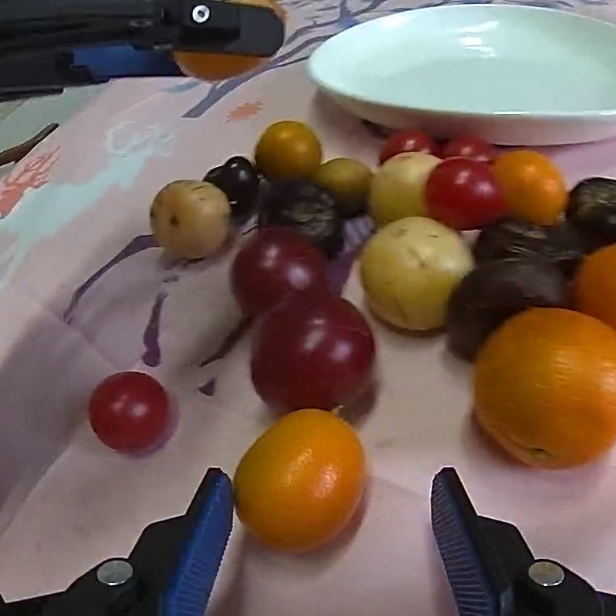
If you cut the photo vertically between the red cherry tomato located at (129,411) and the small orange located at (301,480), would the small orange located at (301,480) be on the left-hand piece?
No
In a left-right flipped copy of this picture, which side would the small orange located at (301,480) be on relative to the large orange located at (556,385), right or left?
Right
